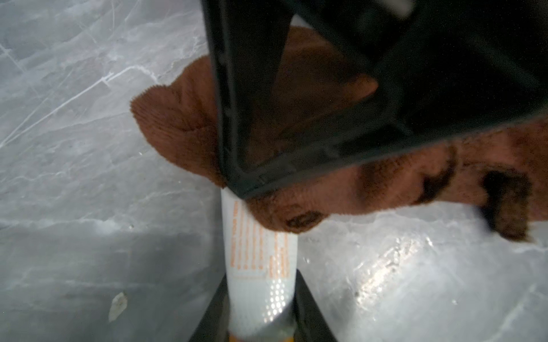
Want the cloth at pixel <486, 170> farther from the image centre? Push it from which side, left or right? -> left
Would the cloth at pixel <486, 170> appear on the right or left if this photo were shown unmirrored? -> right
